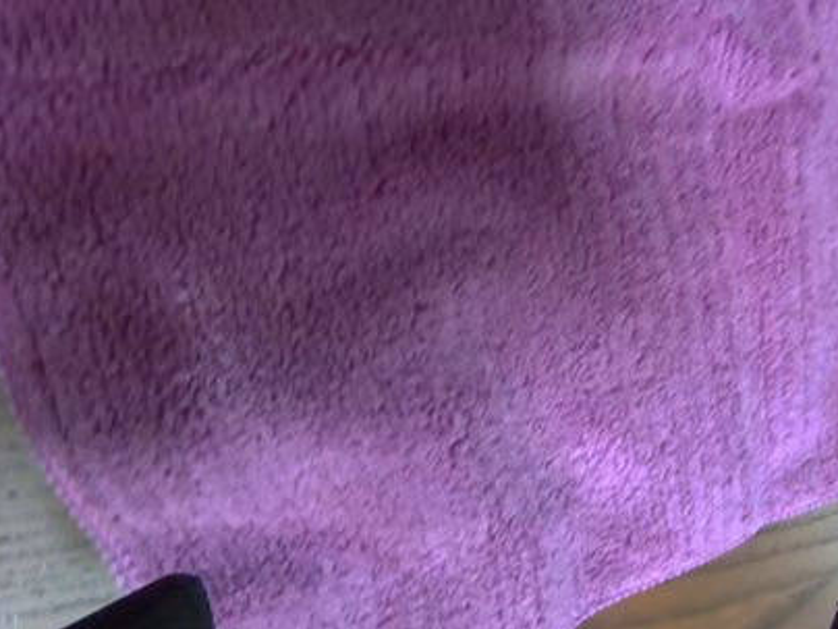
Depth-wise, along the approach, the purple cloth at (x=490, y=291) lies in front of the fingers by 7.5 cm.
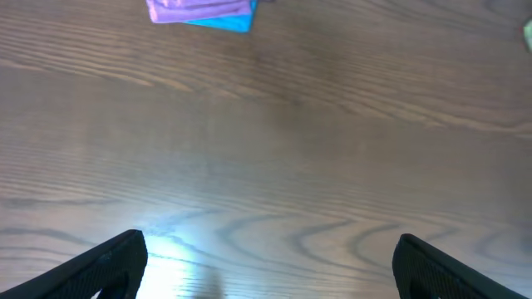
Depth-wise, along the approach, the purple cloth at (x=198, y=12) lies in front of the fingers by 38.0 cm.
